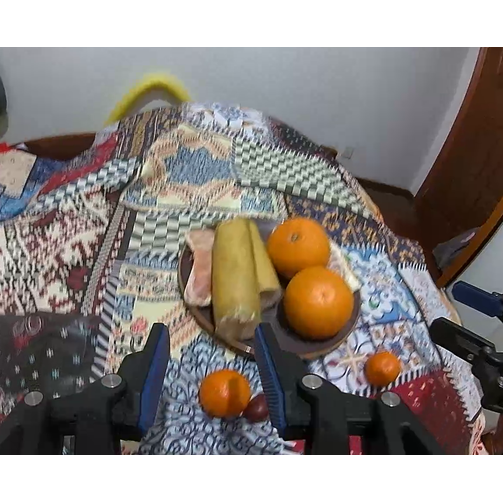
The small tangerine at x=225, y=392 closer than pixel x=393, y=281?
Yes.

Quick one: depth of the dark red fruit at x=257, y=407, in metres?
0.171 m.

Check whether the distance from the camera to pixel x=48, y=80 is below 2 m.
Yes.

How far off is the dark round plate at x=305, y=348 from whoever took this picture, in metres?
0.216 m.

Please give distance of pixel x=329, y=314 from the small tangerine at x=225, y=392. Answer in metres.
0.104 m.

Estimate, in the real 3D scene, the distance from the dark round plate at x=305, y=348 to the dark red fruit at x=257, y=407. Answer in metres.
0.068 m.

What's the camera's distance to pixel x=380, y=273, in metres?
0.340 m.

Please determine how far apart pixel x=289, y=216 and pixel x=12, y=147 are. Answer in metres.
0.896 m.

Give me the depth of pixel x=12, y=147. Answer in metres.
0.571 m.

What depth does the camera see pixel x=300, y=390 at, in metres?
0.073 m.

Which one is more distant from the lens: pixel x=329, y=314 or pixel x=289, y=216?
Pixel x=289, y=216.

